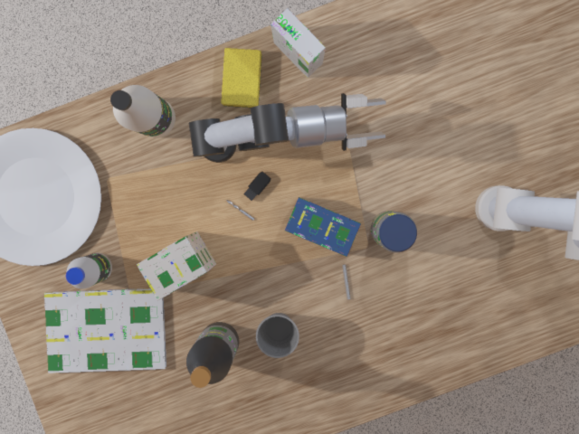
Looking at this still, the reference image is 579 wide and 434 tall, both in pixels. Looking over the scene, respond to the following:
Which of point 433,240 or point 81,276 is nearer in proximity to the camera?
point 81,276

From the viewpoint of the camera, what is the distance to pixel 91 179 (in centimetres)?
150.8

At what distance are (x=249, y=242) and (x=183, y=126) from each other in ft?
0.839

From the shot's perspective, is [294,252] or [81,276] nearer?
[81,276]

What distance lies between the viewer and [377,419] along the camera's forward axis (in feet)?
7.222

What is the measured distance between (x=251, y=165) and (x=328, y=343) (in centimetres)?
37.2

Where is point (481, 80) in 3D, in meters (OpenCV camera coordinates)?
(0.364, -0.258, 1.509)

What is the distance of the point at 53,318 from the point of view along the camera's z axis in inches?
59.72

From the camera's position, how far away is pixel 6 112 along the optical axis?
2186mm

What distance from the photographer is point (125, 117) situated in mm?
1299

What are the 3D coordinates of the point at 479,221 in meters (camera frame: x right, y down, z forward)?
(0.360, 0.008, 1.507)

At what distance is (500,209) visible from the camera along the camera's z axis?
1383 millimetres

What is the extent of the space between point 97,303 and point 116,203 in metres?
0.193

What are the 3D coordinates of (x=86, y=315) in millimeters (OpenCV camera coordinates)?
(-387, 187, 1516)

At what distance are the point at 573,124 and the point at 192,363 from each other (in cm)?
83.7

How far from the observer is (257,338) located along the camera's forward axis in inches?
56.24

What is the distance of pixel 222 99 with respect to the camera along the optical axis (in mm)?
1482

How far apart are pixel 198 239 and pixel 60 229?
0.273m

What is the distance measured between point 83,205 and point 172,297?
244 millimetres

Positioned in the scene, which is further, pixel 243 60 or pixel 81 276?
pixel 243 60

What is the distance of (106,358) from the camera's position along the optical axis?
1.518 meters
